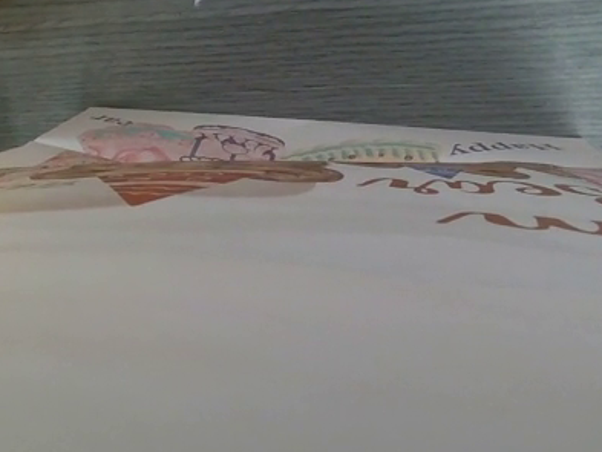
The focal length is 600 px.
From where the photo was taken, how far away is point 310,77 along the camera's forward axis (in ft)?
0.808

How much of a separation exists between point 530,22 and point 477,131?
45mm

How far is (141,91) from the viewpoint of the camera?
25.6 cm

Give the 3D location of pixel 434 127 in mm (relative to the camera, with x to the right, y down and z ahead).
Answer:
(55, -40, 249)

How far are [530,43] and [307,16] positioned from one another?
87mm

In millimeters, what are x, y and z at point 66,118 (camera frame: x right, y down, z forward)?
(-105, -48, 264)

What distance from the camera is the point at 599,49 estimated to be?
23.1 cm

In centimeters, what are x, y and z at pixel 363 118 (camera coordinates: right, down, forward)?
(2.6, -4.5, 25.1)

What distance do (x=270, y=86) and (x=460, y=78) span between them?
0.252ft

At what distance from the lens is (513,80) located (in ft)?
0.783

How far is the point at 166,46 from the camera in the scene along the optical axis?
24.8 centimetres

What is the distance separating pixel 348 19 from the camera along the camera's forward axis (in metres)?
0.236

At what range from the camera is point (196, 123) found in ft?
0.794

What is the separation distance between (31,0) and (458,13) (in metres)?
0.175

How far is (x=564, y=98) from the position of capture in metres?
0.239

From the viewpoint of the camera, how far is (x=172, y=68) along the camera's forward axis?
0.251 metres
